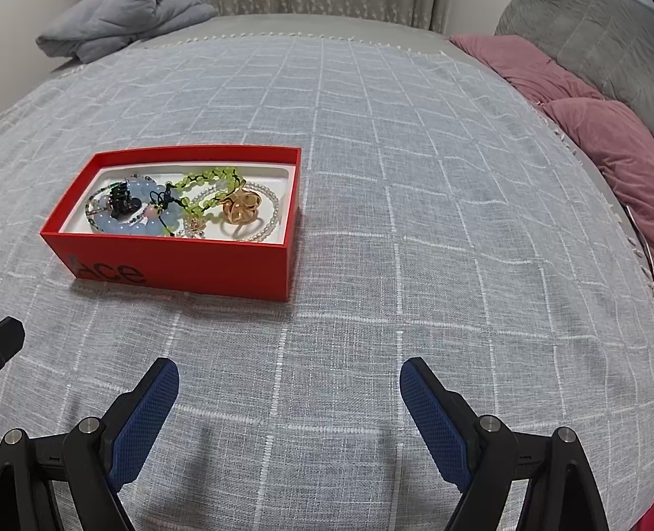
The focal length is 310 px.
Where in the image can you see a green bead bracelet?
(202, 178)

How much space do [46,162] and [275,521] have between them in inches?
19.45

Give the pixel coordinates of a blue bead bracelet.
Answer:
(142,227)

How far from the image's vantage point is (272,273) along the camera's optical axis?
168 mm

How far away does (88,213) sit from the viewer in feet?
0.57

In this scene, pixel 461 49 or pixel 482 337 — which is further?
pixel 461 49

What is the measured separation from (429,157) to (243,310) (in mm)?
266

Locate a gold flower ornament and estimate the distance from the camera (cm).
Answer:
(244, 207), 18.6 cm

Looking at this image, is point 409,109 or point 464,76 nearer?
point 409,109

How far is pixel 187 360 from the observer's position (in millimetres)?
166

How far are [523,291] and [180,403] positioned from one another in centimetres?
27.1

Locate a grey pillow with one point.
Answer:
(597,34)

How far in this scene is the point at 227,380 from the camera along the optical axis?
16.1 cm

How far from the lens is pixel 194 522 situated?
107mm

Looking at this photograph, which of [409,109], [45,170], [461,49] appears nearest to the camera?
[45,170]

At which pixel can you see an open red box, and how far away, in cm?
[182,266], 16.5 cm

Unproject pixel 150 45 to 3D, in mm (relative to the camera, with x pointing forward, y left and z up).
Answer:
(661, 531, 721)

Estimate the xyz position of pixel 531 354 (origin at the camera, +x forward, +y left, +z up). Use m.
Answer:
(0.188, -0.159, -0.065)

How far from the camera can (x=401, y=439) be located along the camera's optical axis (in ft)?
0.49

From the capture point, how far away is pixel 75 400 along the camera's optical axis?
133mm

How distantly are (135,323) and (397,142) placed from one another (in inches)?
12.71

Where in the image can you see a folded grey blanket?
[122, 14]

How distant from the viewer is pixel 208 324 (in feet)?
0.60
